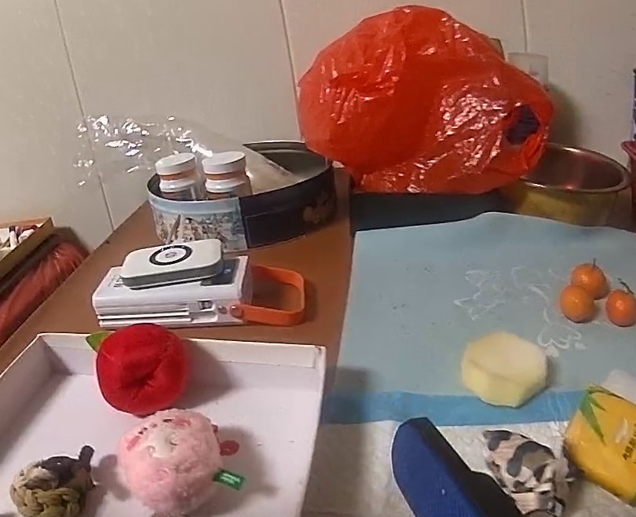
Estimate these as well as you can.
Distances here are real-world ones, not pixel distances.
The straight-line distance between the spot at (x=422, y=101) and the spot at (x=291, y=226) is 21.7 centimeters.
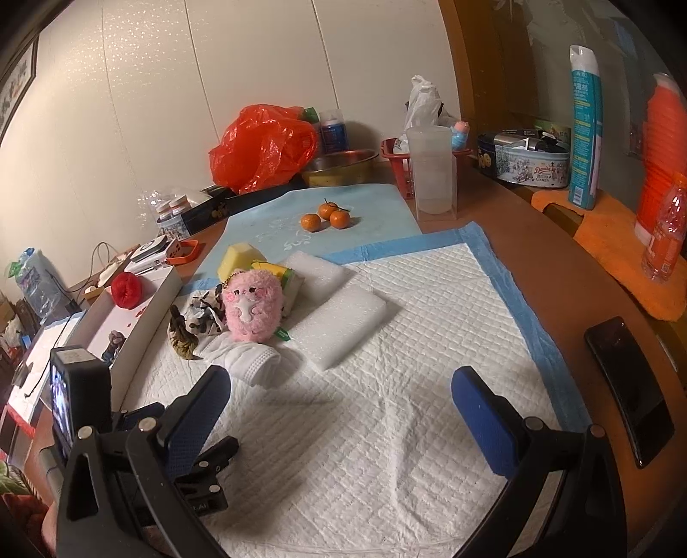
The straight-line distance between the spot at (x=371, y=318) and the spot at (x=372, y=232) is 20.4 centimeters.
